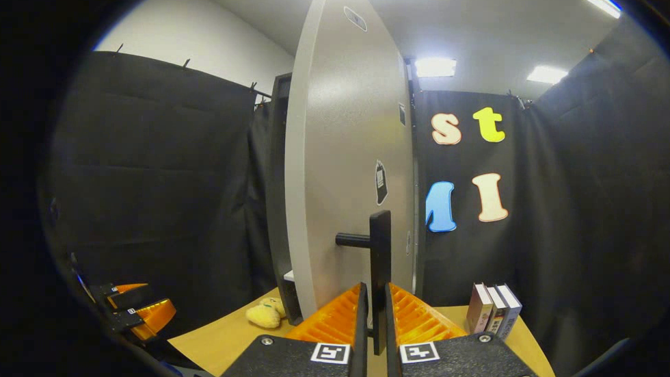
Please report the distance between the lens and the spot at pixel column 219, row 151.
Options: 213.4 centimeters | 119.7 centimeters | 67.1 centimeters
119.7 centimeters
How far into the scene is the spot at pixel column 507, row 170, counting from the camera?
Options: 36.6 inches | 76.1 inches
36.6 inches
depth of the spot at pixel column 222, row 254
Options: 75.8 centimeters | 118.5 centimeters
118.5 centimeters
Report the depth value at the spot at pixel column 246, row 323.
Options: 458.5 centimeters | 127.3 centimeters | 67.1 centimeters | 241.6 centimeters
67.1 centimeters
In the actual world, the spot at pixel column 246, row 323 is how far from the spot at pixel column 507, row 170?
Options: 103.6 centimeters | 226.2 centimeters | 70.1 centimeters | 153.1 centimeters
153.1 centimeters
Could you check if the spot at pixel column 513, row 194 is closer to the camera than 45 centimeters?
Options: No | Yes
No
